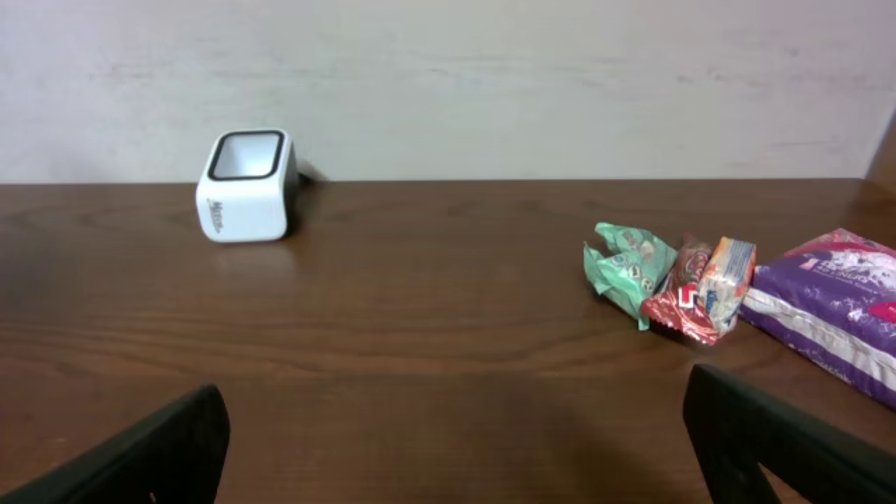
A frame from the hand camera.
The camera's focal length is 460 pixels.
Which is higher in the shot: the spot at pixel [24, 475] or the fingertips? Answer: In the shot, the fingertips appear higher than the spot at pixel [24, 475].
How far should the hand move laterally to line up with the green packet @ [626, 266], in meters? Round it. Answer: Around 0.14 meters to the right.
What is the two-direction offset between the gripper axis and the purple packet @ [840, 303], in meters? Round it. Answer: To center the purple packet @ [840, 303] on the tool axis, the gripper moves 0.26 meters to the right and 0.09 meters down.
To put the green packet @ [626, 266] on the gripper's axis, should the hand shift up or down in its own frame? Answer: In the end effector's frame, the vertical direction toward the green packet @ [626, 266] is down.
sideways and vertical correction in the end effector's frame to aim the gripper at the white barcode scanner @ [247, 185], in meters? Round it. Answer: It's 0.20 meters to the left and 0.06 meters down in the gripper's frame.
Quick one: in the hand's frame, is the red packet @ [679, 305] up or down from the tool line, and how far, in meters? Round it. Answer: The TCP, moving up or down in gripper coordinates to center on the red packet @ [679, 305], needs to go 0.10 meters down.
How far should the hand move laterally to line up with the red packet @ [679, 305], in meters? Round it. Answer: Around 0.17 meters to the right.
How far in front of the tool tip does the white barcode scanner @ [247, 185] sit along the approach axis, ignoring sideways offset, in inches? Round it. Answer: Approximately 14 inches.
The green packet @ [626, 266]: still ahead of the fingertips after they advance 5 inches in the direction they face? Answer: Yes.
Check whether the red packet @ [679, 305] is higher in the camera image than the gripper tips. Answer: Yes.
